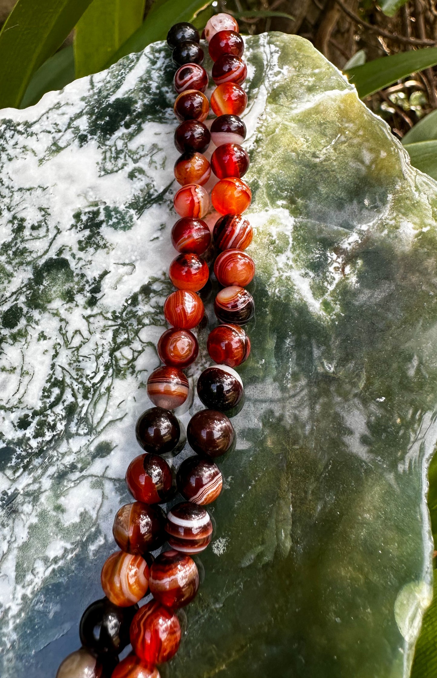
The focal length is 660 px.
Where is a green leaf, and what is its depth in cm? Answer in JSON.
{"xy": [50, 76], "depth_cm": 18.2}
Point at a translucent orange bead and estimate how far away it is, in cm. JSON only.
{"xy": [231, 196], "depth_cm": 12.2}
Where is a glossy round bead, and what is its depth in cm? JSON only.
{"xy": [154, 633], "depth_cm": 9.6}
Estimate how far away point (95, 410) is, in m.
0.116
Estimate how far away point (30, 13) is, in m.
0.151
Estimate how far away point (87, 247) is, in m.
0.127
